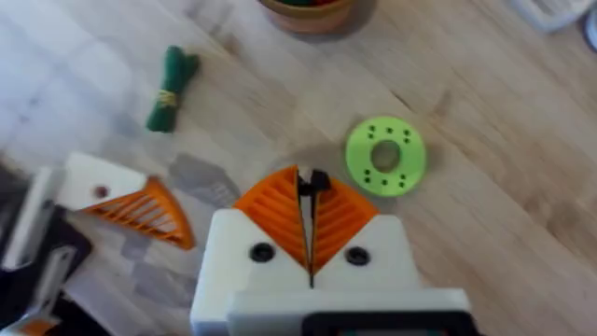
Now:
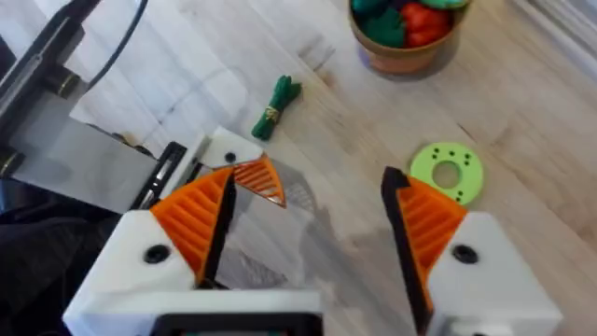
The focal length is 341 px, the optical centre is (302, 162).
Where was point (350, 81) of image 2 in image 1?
[261, 47]
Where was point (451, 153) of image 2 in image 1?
[389, 130]
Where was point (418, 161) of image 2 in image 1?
[353, 143]
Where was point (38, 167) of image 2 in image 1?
out of view
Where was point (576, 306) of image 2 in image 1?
[518, 278]
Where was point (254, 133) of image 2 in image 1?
[150, 127]
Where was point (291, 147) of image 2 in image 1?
[199, 138]
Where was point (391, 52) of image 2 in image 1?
[302, 14]
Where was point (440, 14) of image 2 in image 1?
out of view
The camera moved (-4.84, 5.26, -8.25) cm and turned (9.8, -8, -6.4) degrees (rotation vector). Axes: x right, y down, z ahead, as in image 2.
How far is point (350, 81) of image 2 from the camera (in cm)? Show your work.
Match in image 1: (261, 47)
Lens distortion: small
Corrected for the turn = (261, 47) rotated by (-9.8, 8, 6.4) degrees = (319, 108)
Disparity in x = 319 - 350 = -31 px
Pixels from centre = 319 - 302 = 17 px
Depth = (focal length * move right - pixels from centre * move ahead) / disparity = (341 * (-4.84) - 17 * (-8.25)) / (-31) = (-1650.44 - (-140.25)) / (-31) = -1510.19 / (-31) = 48.7 cm
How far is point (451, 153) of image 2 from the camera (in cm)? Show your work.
Match in image 1: (389, 130)
Lens distortion: small
Corrected for the turn = (389, 130) rotated by (-9.8, 8, 6.4) degrees = (442, 201)
Disparity in y = 201 - 153 = 48 px
Pixels from centre = 201 - 162 = 39 px
Depth = (focal length * move down - pixels from centre * move ahead) / disparity = (341 * 5.26 - 39 * (-8.25)) / 48 = (1793.66 - (-321.75)) / 48 = 2115.41 / 48 = 44.1 cm
